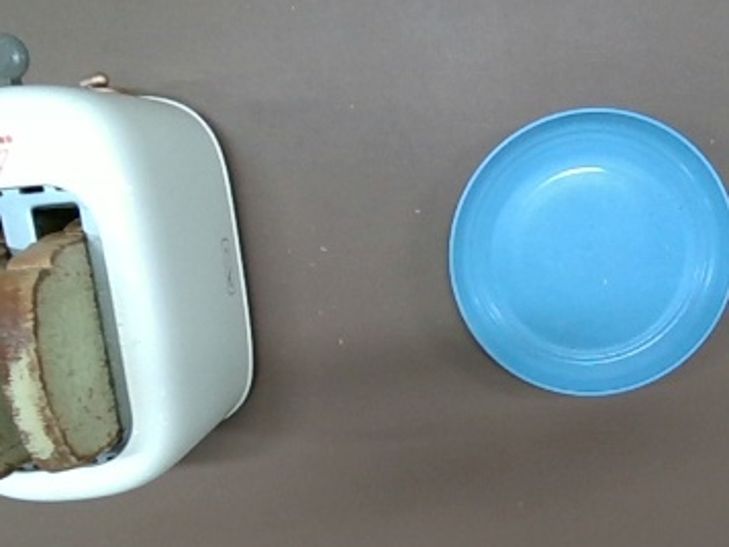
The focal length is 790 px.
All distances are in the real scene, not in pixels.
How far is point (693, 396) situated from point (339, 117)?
1.074 feet

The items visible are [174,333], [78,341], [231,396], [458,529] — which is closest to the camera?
[78,341]

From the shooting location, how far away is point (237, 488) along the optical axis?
0.615 meters

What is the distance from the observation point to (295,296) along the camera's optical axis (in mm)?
587

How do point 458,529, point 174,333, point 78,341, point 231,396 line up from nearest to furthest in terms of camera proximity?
1. point 78,341
2. point 174,333
3. point 231,396
4. point 458,529

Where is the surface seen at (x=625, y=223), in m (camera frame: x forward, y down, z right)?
(0.542, -0.035, 0.184)

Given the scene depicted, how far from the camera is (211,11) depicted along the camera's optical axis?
0.565 metres

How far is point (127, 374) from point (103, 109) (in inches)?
5.51

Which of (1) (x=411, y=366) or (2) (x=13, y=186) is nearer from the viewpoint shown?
(2) (x=13, y=186)

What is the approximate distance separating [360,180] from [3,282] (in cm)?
25.5

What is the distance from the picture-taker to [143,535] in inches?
24.84

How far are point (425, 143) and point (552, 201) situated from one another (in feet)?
0.319

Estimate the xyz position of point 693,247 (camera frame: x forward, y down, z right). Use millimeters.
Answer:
(535, -18, 232)

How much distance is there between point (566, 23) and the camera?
0.534 meters

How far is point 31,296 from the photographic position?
0.379 meters

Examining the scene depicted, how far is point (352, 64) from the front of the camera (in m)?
0.558

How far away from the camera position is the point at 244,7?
56.2 centimetres

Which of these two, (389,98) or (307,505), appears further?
(307,505)

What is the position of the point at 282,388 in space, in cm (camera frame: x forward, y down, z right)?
(59.9, 8.6, -5.9)

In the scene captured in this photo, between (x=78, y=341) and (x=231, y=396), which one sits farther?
(x=231, y=396)

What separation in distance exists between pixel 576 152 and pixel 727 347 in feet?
0.601

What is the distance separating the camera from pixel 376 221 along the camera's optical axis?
22.49 inches

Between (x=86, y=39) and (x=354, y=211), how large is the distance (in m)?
0.215
